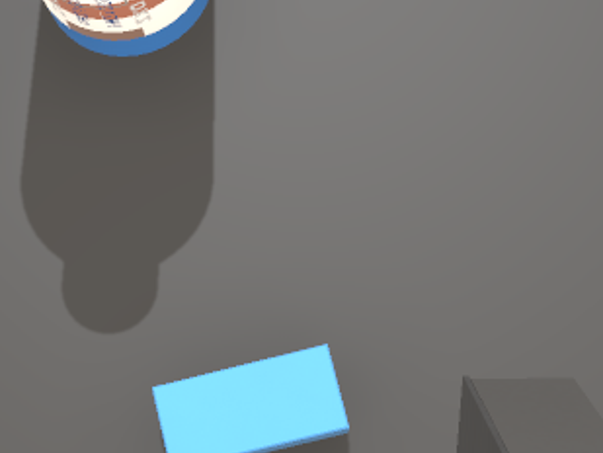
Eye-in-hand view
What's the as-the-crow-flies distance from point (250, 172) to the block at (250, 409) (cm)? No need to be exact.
Approx. 9 cm.

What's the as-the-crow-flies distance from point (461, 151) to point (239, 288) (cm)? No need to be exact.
Approx. 9 cm.

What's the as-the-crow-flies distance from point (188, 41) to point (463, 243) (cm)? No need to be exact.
Approx. 12 cm.

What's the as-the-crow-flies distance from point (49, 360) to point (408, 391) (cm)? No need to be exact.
Approx. 12 cm.

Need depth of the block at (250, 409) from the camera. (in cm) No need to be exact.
Approx. 37 cm.

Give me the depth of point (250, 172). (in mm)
Approx. 411 mm.

